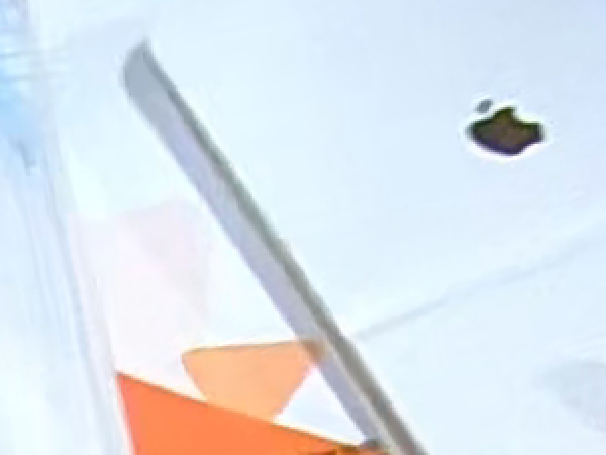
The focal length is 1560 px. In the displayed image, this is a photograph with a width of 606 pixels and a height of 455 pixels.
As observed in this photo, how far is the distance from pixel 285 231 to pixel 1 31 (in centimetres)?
13.4

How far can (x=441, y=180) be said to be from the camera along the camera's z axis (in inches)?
12.49

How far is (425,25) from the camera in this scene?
1.165 ft

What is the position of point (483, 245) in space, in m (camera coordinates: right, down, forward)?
(0.035, 0.004, 0.305)

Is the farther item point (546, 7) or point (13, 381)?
point (546, 7)

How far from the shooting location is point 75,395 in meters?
0.312

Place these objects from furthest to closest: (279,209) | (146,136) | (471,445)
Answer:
(146,136)
(279,209)
(471,445)

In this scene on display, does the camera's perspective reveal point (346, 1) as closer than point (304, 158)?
No

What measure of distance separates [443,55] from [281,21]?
0.040 meters

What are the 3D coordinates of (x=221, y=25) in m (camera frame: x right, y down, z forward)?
(-0.019, -0.047, 0.361)

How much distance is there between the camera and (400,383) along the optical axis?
0.282 m

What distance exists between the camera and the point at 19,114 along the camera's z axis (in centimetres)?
38.2

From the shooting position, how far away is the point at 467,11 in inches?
14.11

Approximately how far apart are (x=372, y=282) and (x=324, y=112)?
5.1 centimetres

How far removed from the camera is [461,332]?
0.951ft

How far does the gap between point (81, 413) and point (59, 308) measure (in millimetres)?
29

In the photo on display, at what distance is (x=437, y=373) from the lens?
0.931 ft

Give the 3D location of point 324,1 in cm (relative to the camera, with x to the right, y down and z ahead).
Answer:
(0.5, -5.3, 36.5)

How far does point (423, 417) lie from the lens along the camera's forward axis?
277mm

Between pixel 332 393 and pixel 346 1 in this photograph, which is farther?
pixel 346 1

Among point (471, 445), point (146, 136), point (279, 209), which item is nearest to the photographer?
point (471, 445)

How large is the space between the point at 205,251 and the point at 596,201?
8.0 cm

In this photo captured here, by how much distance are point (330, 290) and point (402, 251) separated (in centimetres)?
1.8
